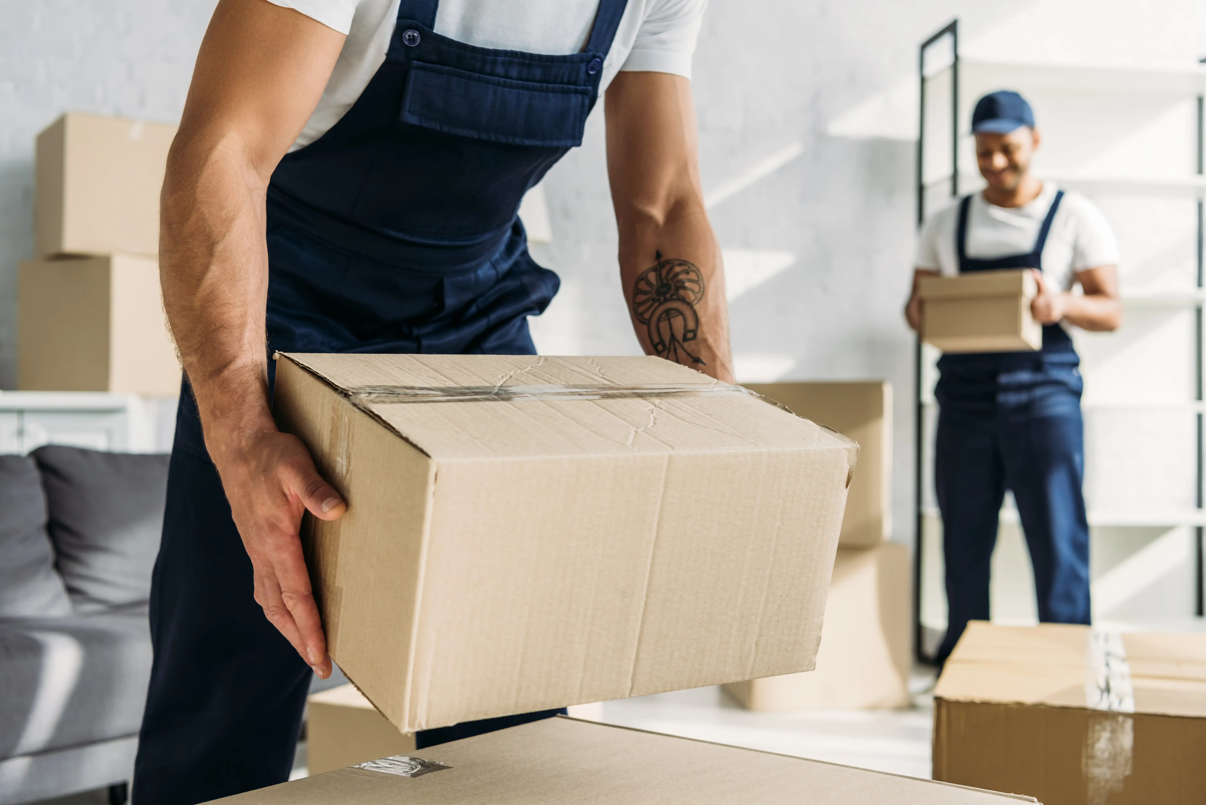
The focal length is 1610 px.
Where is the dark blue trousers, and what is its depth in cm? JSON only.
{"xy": [1022, 461], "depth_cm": 449.3}
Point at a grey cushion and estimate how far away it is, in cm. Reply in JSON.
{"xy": [104, 520], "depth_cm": 427.9}
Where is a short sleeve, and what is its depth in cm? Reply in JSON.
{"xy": [1093, 238], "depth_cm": 457.8}
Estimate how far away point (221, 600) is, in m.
2.559
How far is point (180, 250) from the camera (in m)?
2.325
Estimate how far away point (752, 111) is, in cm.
556.7
